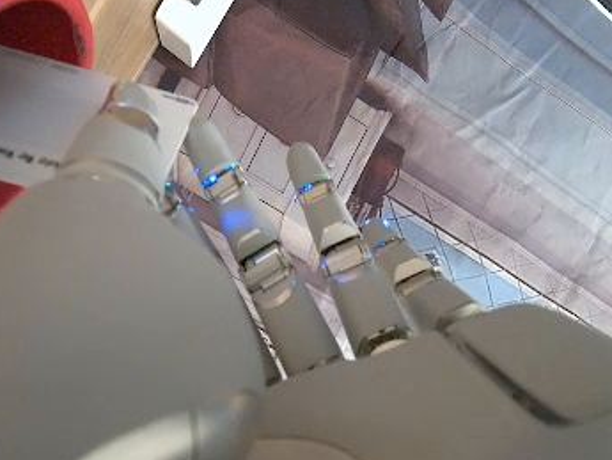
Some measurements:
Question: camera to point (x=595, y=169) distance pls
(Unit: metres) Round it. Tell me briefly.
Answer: Point (x=595, y=169) sits 0.59 m from the camera.

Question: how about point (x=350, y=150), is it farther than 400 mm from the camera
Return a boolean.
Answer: True

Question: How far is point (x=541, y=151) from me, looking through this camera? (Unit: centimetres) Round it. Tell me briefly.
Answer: The distance between the lens and point (x=541, y=151) is 57 cm.

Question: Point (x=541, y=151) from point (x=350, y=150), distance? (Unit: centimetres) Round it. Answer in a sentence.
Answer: The direct distance between point (x=541, y=151) and point (x=350, y=150) works out to 26 cm.

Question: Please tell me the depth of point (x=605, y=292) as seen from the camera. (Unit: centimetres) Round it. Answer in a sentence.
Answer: From where the picture was taken, point (x=605, y=292) is about 60 cm away.

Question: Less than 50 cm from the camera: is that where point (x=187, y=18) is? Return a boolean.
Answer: True

